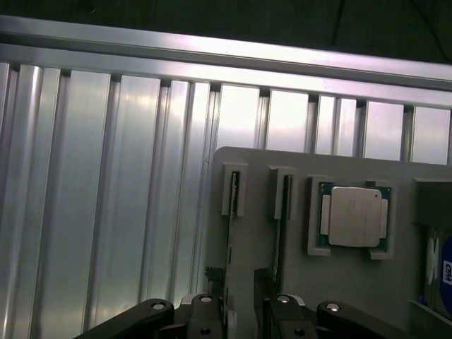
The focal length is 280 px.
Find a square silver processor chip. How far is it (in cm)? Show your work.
Position in the image: (355, 212)
Edges: (353, 247), (356, 187)
Size in pixels = √((356 − 353)² + (247 − 187)²) = 60 px
Physical size ≈ 4.3 cm
Depth = focal length × physical size / size in pixels = 280 × 4.3 / 60 = 20.1 cm
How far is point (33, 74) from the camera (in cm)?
21.6
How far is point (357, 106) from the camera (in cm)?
22.8
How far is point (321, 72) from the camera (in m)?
0.227
